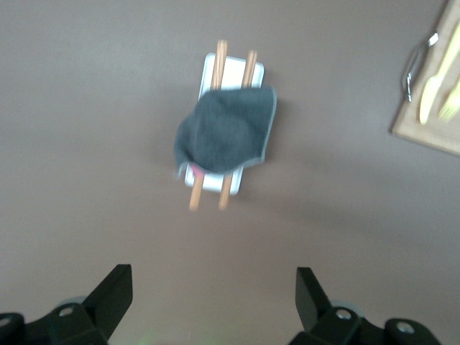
Give a pixel on the cloth, and its distance along the optical axis in m. If it isn't there, say 'null'.
[226, 130], 0.403 meters
